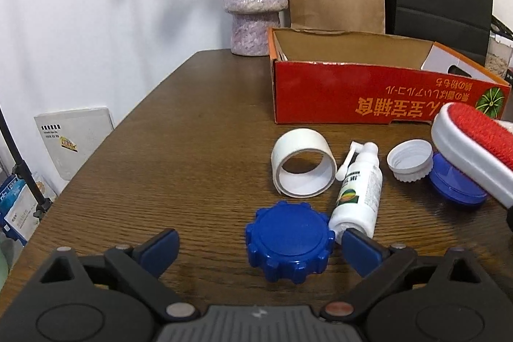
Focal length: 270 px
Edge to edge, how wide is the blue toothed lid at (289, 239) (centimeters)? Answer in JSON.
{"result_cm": 5.1}
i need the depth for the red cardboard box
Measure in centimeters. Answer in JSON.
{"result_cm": 24.9}
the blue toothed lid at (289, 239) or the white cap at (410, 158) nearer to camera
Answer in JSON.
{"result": "blue toothed lid"}
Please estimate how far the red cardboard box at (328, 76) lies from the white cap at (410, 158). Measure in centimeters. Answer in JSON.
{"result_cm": 11.2}
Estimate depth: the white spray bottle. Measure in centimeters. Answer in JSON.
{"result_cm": 15.4}
